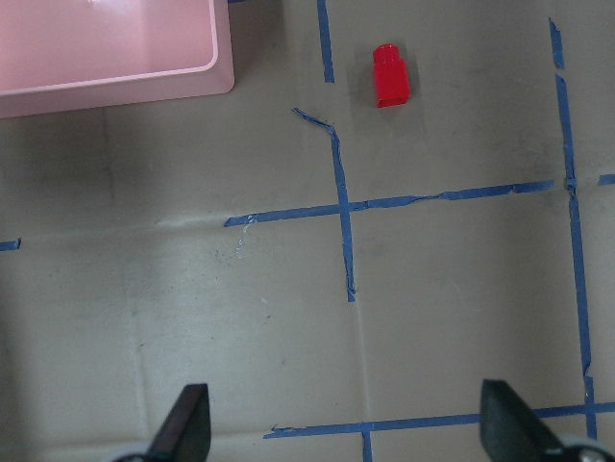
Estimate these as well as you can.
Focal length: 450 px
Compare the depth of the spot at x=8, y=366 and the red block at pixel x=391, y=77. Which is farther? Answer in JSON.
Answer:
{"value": "spot at x=8, y=366"}
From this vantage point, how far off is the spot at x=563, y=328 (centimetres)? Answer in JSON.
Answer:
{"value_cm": 47.0}
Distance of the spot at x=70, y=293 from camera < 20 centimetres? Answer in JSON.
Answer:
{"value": false}
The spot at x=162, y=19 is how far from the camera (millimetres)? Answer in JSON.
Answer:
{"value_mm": 485}
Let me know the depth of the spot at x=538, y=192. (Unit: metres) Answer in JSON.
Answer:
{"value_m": 0.468}
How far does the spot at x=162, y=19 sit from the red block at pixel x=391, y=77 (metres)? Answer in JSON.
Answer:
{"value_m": 0.257}
